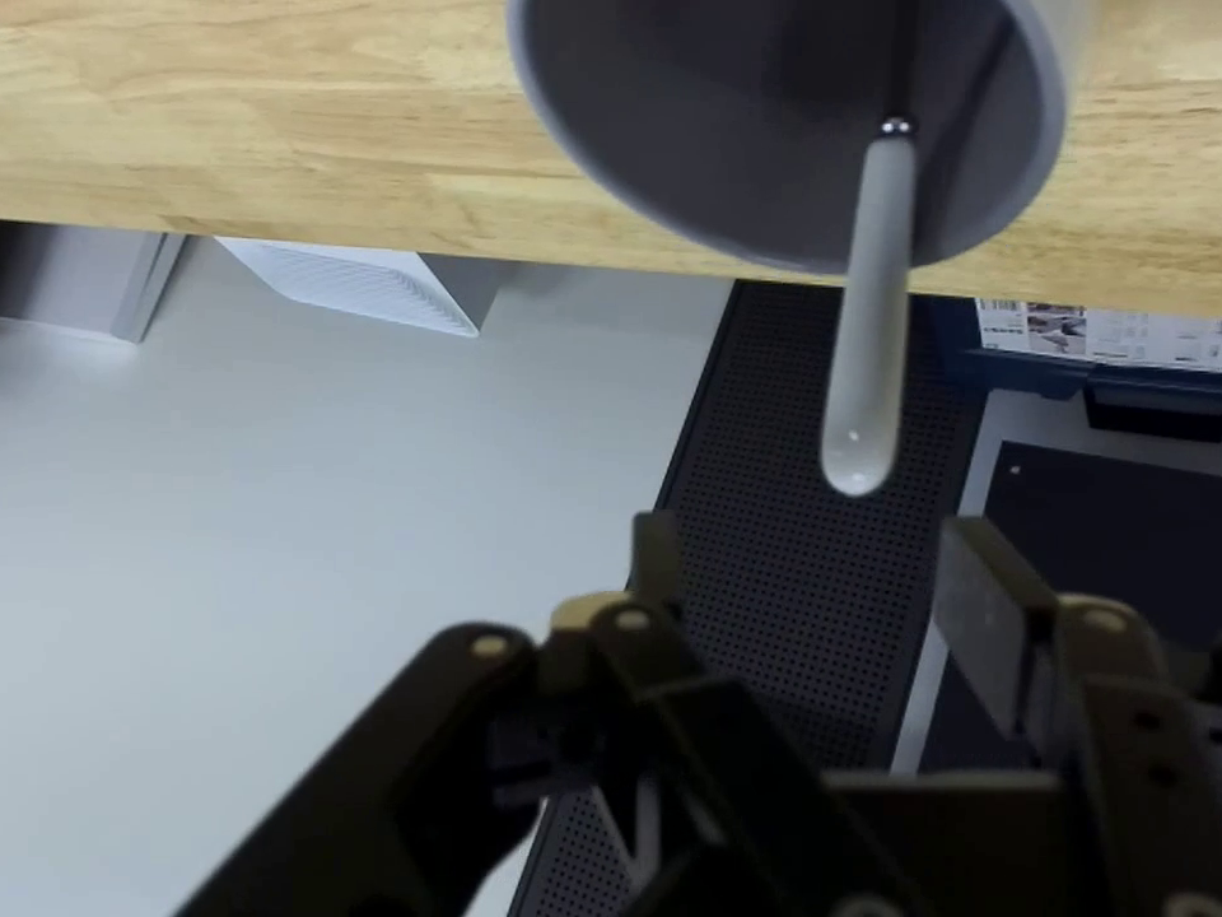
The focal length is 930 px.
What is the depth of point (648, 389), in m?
1.175
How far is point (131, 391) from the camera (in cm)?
152.9
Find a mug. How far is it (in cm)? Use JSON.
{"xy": [709, 99], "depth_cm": 17.9}
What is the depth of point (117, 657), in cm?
134.5
